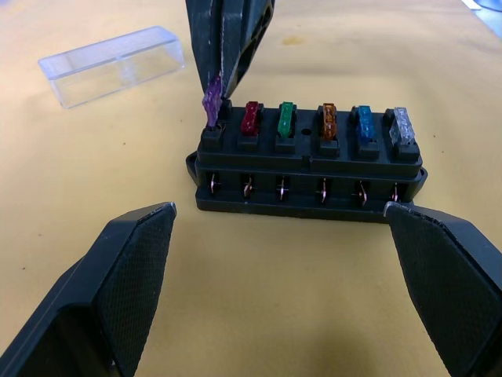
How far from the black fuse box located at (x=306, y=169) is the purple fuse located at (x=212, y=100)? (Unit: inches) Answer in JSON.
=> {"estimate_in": 2}
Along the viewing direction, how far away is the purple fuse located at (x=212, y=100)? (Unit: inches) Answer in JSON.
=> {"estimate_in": 5}
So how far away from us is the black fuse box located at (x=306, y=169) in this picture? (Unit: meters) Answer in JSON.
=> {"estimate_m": 0.13}
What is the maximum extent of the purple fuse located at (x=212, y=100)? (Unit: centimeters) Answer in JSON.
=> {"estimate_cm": 2}
